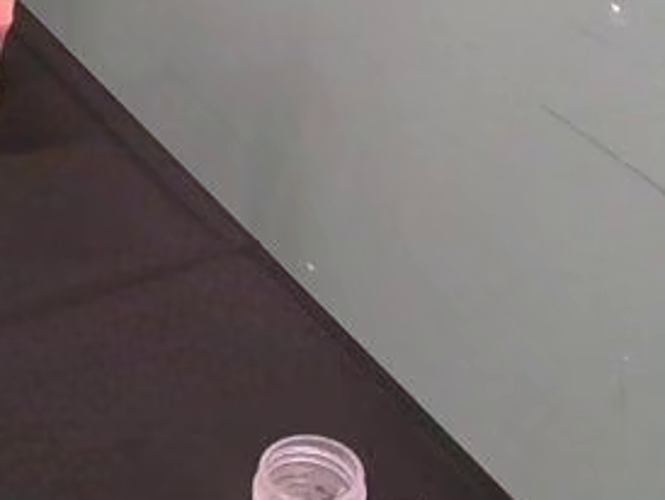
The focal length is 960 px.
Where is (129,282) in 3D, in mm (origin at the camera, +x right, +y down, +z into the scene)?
(-78, 13, 362)

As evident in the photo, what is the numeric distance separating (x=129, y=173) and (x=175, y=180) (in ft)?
0.07

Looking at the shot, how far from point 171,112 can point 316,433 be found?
70.2cm

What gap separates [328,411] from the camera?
1.148 ft

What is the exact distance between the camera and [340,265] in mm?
880

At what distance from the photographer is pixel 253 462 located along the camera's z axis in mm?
319

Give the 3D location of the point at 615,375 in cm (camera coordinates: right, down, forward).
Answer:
(20.5, 9.1, 72.2)

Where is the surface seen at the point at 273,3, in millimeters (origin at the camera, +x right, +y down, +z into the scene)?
(-55, -224, 859)

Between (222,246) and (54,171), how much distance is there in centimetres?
7.8

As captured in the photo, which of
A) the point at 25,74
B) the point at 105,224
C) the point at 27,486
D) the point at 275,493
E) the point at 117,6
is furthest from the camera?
the point at 117,6

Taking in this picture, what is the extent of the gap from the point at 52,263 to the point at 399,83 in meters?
0.48

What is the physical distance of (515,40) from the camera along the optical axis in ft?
2.33

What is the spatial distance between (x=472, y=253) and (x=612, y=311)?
12.2 centimetres

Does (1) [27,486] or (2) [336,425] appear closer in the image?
(1) [27,486]

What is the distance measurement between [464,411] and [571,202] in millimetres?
214

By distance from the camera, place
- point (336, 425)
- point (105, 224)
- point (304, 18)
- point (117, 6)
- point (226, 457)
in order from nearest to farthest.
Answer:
1. point (226, 457)
2. point (336, 425)
3. point (105, 224)
4. point (304, 18)
5. point (117, 6)

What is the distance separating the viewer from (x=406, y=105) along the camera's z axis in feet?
2.59

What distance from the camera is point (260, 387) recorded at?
0.35 m

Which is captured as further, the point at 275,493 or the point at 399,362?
the point at 399,362

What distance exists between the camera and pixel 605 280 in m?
0.71

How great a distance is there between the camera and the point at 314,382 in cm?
35.8

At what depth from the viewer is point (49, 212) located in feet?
1.23
